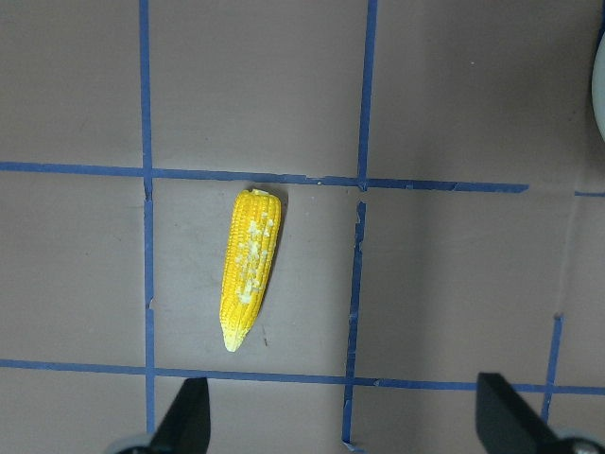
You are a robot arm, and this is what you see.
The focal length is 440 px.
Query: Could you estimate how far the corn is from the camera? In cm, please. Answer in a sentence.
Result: The photo places the corn at a depth of 45.9 centimetres.
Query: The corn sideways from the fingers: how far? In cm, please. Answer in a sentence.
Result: Measured left/right from the fingertips, the corn sits 7.3 centimetres to the left.
